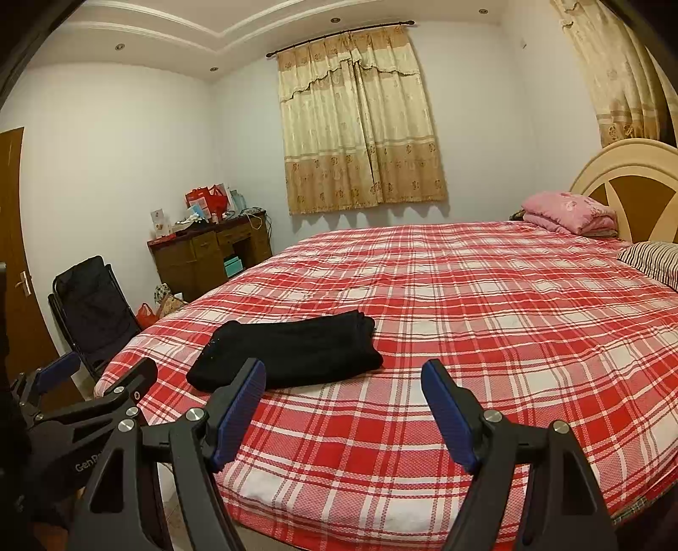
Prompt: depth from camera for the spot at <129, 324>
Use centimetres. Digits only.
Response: 137.6

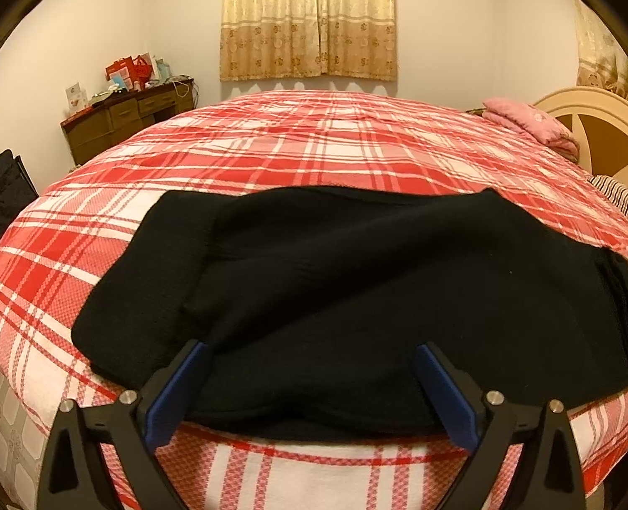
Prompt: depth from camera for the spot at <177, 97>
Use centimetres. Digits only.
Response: 169.0

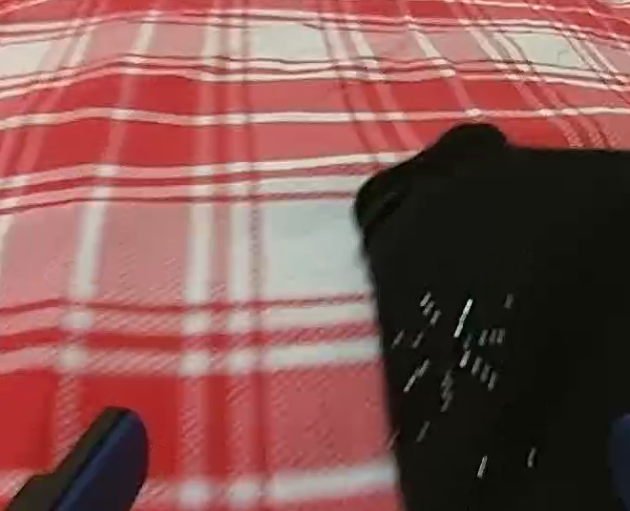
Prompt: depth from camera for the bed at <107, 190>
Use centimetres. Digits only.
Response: 21.7

